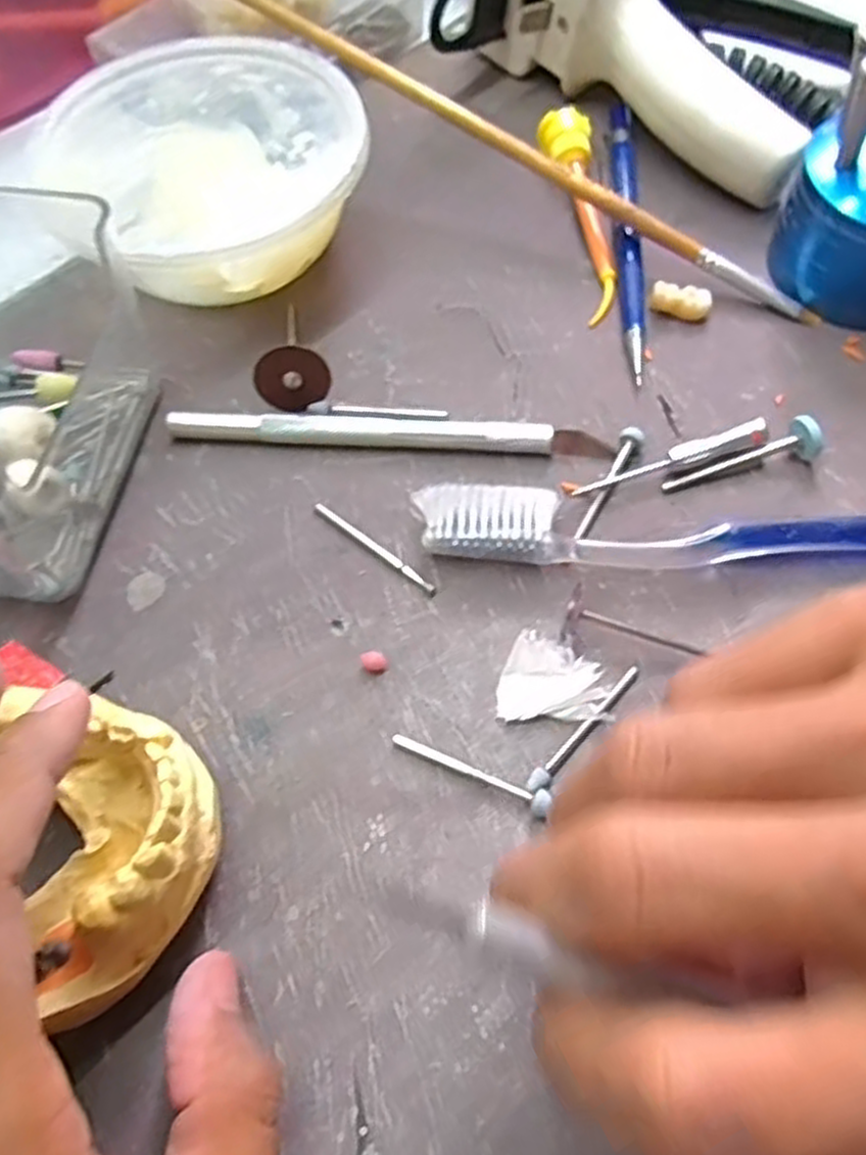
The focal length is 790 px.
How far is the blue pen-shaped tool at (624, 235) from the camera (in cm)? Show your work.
Edges: (617, 103), (638, 389)
Real span parallel to the image plane ≈ 9.8 cm
Span in pixels = √((638 - 617)² + (389 - 103)²) = 287 px
Distance = focal length · real span / span in pixels = 790 · 9.8 / 287 = 27.0 cm
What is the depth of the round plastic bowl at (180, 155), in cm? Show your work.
Edges: (30, 167), (366, 167)
Real span parallel to the image plane ≈ 11.4 cm
Span in pixels = 366 - 30 = 336 px
Distance = focal length · real span / span in pixels = 790 · 11.4 / 336 = 26.8 cm
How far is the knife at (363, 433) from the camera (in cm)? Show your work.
Edges: (164, 424), (602, 442)
Real span parallel to the image plane ≈ 13.1 cm
Span in pixels = √((602 - 164)² + (442 - 424)²) = 438 px
Distance = focal length · real span / span in pixels = 790 · 13.1 / 438 = 23.6 cm
